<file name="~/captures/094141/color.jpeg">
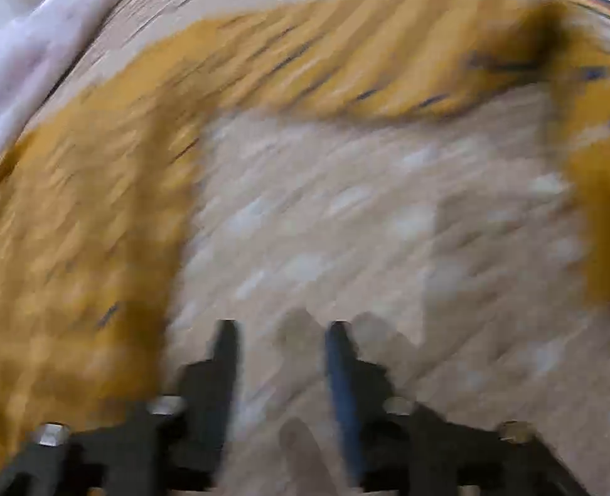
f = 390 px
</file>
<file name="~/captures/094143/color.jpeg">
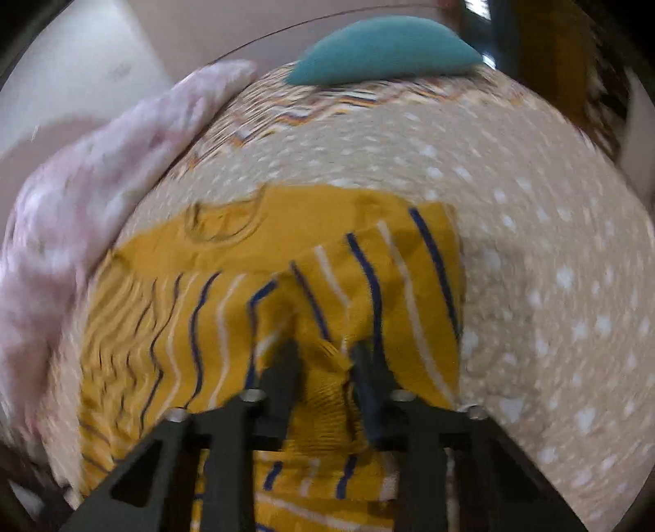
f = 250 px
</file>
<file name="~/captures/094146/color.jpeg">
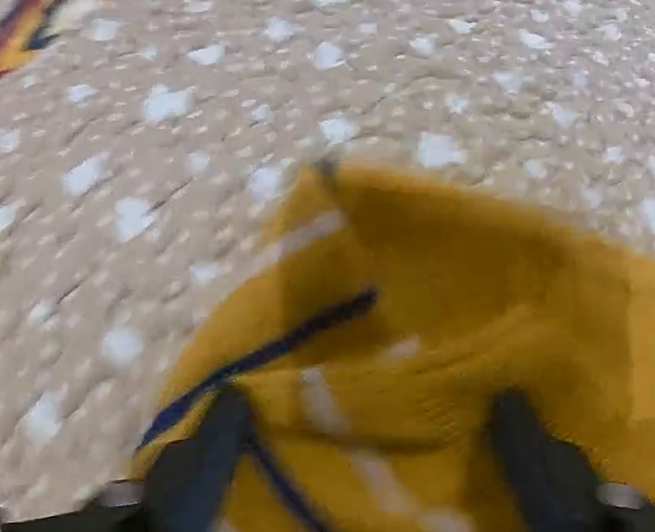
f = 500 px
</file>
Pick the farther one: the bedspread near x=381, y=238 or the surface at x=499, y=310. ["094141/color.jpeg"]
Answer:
The bedspread near x=381, y=238.
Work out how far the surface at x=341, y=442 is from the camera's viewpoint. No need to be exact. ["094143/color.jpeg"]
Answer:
0.09 m.
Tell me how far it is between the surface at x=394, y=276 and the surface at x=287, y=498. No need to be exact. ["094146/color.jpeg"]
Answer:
0.06 m.
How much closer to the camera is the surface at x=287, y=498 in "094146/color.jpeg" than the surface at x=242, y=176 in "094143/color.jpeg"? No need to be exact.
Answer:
0.20 m.
